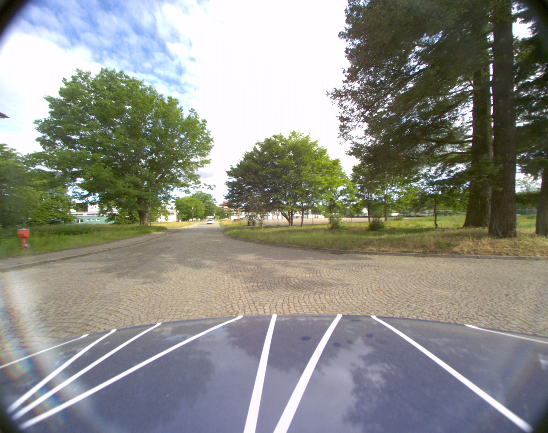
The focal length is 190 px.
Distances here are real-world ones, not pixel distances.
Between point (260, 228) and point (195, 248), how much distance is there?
42.3ft

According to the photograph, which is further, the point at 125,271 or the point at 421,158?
the point at 421,158

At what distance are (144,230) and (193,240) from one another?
11.4 metres

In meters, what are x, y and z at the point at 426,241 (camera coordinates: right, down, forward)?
(6.44, 0.97, 8.17)

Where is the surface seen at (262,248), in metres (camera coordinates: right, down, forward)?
(-0.70, 1.72, 11.04)

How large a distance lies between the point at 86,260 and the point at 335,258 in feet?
37.3

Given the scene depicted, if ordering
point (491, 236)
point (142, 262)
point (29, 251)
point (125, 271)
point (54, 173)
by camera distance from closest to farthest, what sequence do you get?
point (125, 271)
point (142, 262)
point (491, 236)
point (29, 251)
point (54, 173)

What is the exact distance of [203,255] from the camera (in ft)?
29.4

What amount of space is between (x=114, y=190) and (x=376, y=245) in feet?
69.3

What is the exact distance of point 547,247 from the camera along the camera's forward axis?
7.13m

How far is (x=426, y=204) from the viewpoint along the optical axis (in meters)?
15.1

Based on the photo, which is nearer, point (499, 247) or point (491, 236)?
point (499, 247)

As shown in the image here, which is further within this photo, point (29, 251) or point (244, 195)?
point (244, 195)

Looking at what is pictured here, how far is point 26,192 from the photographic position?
1103 inches

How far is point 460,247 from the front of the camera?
7727mm

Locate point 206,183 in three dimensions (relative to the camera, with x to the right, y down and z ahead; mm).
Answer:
(-10103, -5144, 28518)

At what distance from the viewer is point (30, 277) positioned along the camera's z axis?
6379 mm

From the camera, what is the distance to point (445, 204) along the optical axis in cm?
1408

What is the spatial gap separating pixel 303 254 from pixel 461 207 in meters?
12.6

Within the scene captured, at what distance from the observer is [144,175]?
18.9 meters

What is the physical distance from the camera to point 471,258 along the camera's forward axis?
7150 millimetres

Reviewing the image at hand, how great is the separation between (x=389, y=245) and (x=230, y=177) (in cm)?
1935

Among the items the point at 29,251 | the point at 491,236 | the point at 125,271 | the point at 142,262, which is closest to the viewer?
the point at 125,271
